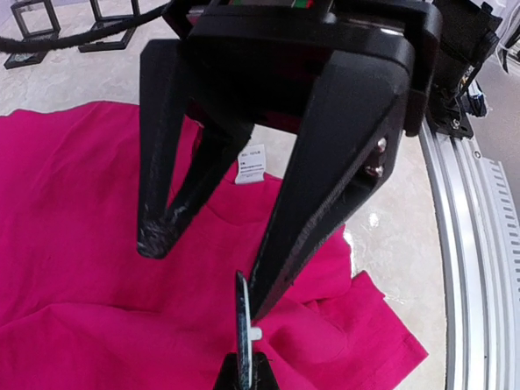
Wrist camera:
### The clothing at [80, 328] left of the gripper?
yes

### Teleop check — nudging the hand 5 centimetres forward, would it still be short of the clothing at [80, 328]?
yes

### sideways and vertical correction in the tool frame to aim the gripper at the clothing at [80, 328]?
left: 12.0 centimetres, down: 7.9 centimetres

